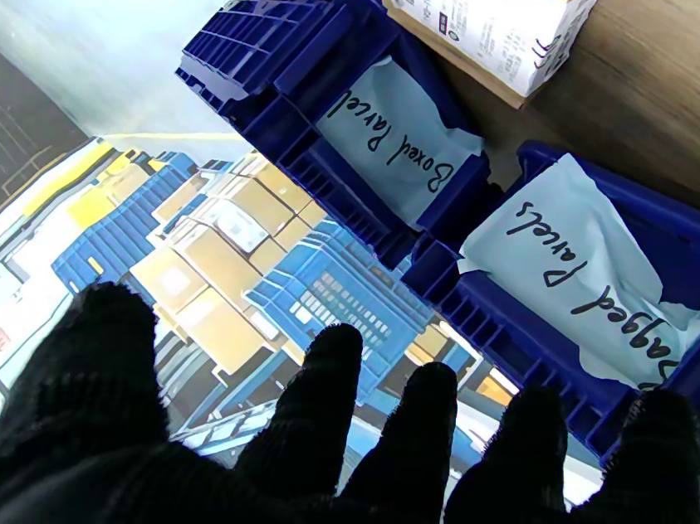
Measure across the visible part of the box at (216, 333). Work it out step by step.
Real span ≈ 5.7 cm
Endpoints: (202, 347), (238, 312)
Apparent span = sqrt((238 - 202)^2 + (347 - 312)^2) = 50 px
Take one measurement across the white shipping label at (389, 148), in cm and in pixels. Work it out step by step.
Real span ≈ 8.2 cm
Endpoints: (363, 178), (432, 102)
Apparent span = sqrt((432 - 363)^2 + (178 - 102)^2) = 103 px
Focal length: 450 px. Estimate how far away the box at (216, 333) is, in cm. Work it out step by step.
Distance from the camera = focal length * real span / apparent span = 450 * 5.7 / 50 = 51.3 cm
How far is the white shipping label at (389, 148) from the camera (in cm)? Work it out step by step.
Distance from the camera = focal length * real span / apparent span = 450 * 8.2 / 103 = 35.8 cm
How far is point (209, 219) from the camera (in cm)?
60.2
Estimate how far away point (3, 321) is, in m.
0.58
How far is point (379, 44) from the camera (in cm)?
31.2
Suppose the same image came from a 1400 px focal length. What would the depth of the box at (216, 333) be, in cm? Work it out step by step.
Distance from the camera = focal length * real span / apparent span = 1400 * 5.7 / 50 = 159.6 cm
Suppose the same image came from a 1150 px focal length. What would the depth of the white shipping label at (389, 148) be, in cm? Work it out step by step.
Distance from the camera = focal length * real span / apparent span = 1150 * 8.2 / 103 = 91.6 cm
